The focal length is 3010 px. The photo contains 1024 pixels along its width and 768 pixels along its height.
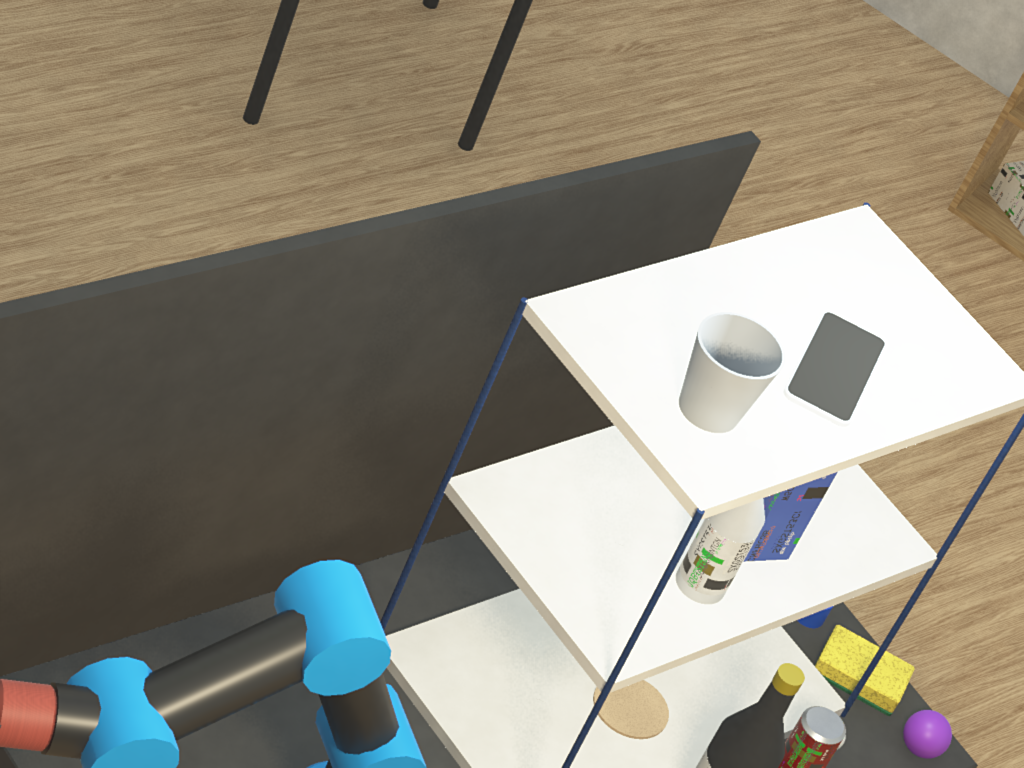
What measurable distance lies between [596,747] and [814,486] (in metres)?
0.415

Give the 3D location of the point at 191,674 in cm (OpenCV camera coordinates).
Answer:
(-30.4, 27.6, 285.2)

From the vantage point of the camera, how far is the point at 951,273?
531.2 centimetres

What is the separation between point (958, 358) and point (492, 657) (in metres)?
0.644

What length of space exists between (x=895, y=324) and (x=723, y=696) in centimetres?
54.6

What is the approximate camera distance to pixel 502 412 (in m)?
3.760

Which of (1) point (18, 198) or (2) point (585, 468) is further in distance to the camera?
(1) point (18, 198)

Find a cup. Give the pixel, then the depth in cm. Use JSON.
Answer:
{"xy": [728, 370], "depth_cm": 290.4}

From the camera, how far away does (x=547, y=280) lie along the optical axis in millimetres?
3589

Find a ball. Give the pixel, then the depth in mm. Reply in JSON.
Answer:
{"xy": [927, 734], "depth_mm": 3506}

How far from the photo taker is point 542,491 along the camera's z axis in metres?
3.238

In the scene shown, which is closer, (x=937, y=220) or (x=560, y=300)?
(x=560, y=300)

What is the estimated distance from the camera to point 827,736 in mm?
3330

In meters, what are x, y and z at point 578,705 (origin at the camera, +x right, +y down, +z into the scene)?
(0.075, 0.364, 3.409)

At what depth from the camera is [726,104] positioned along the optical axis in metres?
5.457

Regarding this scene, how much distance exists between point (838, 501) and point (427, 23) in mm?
2177

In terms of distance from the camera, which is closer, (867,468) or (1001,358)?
(1001,358)

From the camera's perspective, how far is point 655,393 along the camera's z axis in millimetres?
2990

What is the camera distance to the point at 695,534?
3.266 meters
